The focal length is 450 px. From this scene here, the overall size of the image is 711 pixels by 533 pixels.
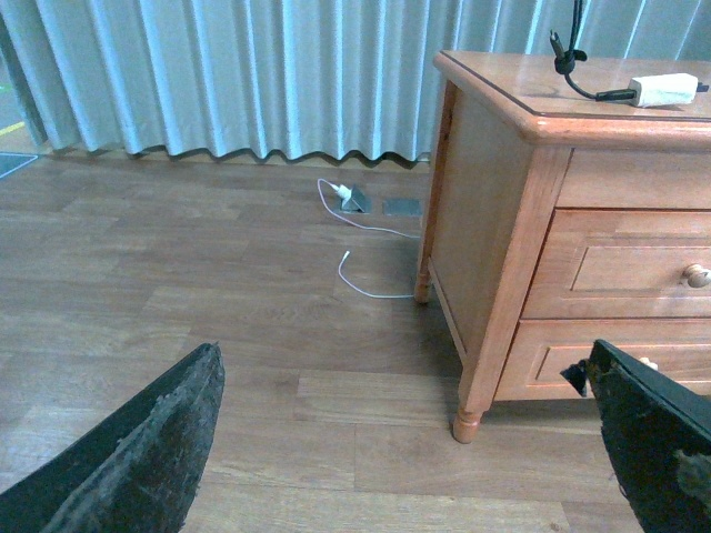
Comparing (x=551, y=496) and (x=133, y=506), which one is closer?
(x=133, y=506)

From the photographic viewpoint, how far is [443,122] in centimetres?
73.5

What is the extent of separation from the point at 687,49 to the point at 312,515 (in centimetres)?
179.8

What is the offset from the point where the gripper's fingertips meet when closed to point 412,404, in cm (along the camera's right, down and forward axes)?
(8.9, 20.8, 66.1)

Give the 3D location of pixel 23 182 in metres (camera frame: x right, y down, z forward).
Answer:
(-1.122, -0.306, 1.487)

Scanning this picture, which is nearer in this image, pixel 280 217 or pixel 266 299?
pixel 266 299

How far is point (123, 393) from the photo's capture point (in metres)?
0.766

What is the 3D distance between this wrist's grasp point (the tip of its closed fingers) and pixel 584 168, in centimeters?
40.4

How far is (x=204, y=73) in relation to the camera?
1482mm

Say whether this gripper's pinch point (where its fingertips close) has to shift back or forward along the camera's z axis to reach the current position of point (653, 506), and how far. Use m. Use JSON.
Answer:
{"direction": "back", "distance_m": 0.022}

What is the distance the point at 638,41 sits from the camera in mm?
1451

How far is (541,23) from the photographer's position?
1.403 metres

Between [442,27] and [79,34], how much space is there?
1190 mm

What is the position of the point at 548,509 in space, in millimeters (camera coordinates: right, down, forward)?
(269, 329, 611)

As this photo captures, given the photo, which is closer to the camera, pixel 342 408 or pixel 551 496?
pixel 551 496

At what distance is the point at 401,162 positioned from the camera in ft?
5.711

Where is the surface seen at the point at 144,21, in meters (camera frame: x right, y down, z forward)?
(-0.663, -0.793, 1.385)

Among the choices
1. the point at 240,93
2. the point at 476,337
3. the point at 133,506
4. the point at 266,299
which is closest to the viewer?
the point at 133,506

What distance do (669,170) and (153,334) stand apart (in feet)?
2.883

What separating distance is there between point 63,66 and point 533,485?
180.4cm

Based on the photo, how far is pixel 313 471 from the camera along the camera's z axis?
0.651 meters

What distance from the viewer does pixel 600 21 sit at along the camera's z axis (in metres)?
1.416

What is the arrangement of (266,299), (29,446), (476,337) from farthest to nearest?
(266,299) → (29,446) → (476,337)

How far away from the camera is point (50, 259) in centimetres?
109.9

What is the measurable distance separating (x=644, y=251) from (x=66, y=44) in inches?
69.69

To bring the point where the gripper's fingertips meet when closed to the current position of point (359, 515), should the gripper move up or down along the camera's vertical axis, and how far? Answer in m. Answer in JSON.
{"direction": "down", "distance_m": 0.311}

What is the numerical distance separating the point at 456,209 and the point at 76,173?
1.464 m
